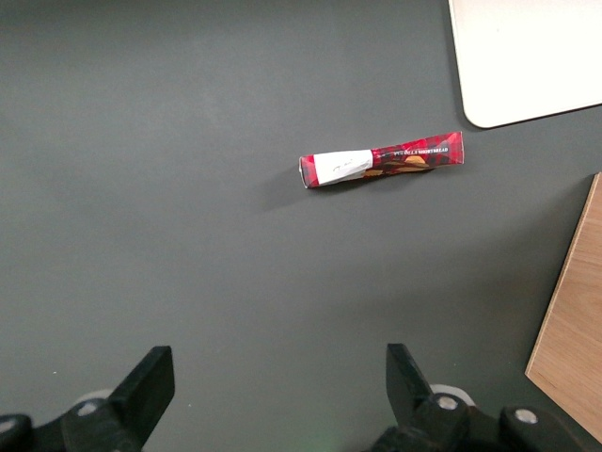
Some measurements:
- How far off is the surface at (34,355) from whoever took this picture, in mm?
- 618mm
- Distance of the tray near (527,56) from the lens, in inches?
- 21.5in
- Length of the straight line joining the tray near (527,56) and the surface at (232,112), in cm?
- 45.3cm
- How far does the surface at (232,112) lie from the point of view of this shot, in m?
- 0.562m
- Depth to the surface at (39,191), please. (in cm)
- 58.1cm
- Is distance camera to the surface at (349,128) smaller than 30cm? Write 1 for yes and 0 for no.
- 0
